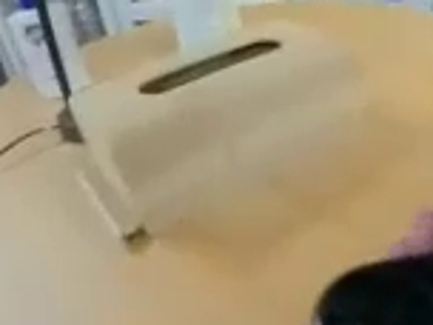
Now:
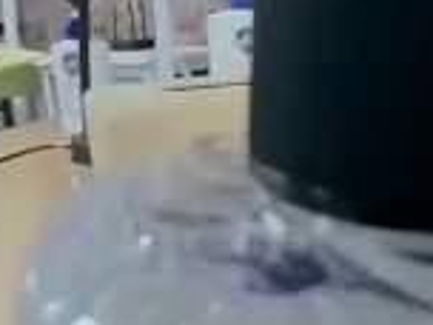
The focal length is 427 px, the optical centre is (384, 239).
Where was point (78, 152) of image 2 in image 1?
[68, 132]
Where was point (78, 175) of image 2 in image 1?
[79, 165]
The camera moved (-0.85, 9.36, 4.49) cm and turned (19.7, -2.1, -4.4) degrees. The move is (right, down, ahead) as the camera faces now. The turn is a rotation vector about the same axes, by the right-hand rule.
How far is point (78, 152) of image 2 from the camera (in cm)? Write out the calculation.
In image 1: (68, 132)
Lens distortion: too large to triangulate
Depth ≈ 37.6 cm
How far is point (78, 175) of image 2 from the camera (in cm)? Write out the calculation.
In image 1: (79, 165)
Lens distortion: too large to triangulate
Depth ≈ 34.7 cm
